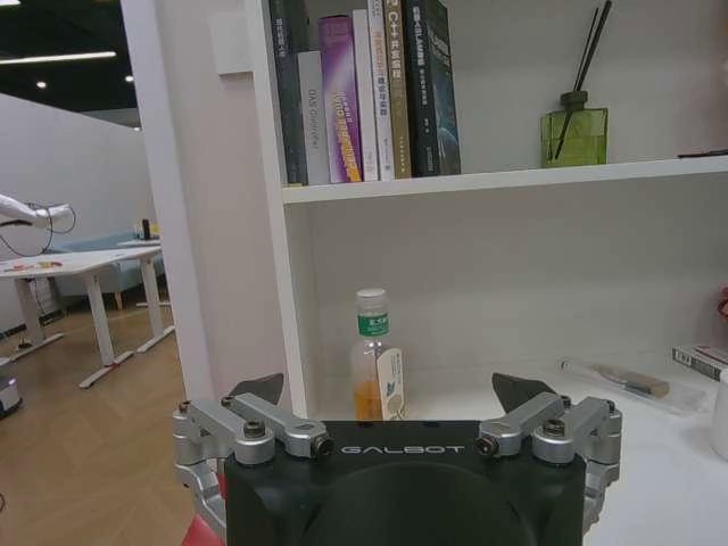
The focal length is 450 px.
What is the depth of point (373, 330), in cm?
58.4
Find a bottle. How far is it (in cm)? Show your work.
Location: (580, 145)
Edge pixels: (540, 130), (606, 128)
Size in pixels = √((606 − 540)² + (130 − 128)²) = 66 px
True size ≈ 9.8 cm
Depth = focal length × true size / size in pixels = 450 × 9.8 / 66 = 66.8 cm
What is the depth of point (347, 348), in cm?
81.0
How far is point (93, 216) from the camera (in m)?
4.807
